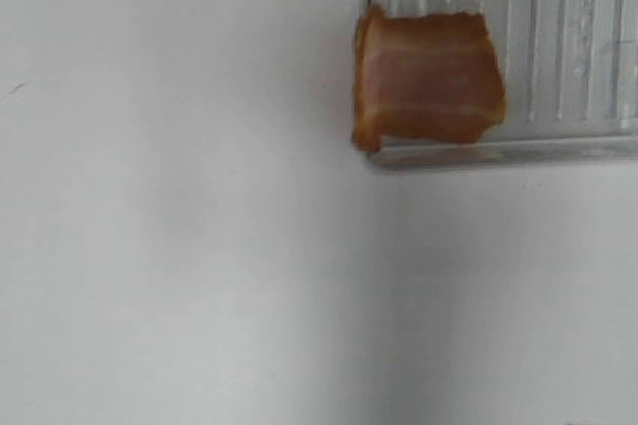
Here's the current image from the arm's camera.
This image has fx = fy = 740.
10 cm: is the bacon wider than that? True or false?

false

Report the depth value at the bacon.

29.7 cm

